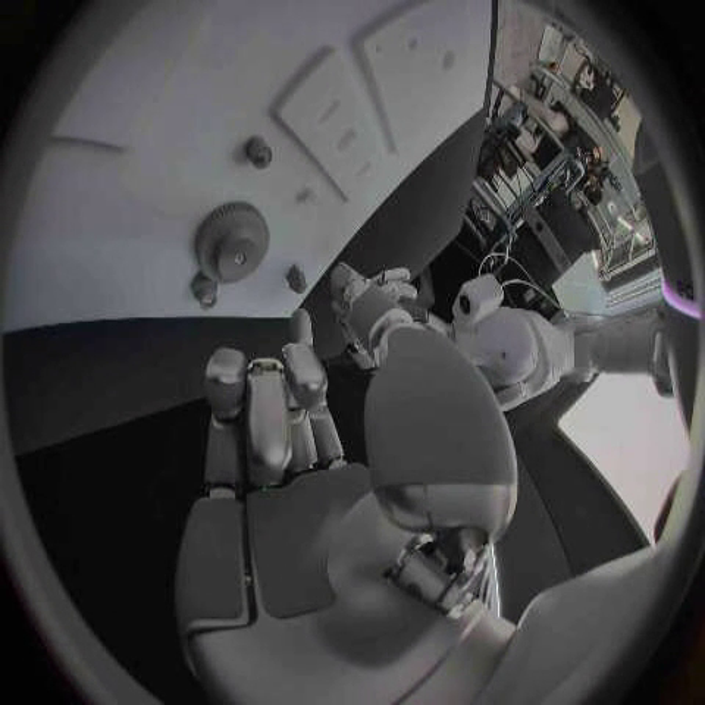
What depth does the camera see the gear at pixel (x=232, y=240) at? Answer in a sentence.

Seen from the camera, the gear at pixel (x=232, y=240) lies at a depth of 4.6 in.

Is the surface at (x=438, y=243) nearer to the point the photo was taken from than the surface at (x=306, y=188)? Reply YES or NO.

NO

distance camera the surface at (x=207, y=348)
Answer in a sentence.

From the viewpoint of this photo, the surface at (x=207, y=348) is 8.5 in away.

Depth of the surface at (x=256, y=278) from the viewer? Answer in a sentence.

From the viewpoint of this photo, the surface at (x=256, y=278) is 7.5 in away.

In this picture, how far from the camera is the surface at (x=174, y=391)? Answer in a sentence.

From the viewpoint of this photo, the surface at (x=174, y=391) is 8.6 in away.

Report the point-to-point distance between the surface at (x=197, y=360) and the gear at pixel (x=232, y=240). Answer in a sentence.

The vector from the surface at (x=197, y=360) to the gear at pixel (x=232, y=240) has a length of 6.7 in.

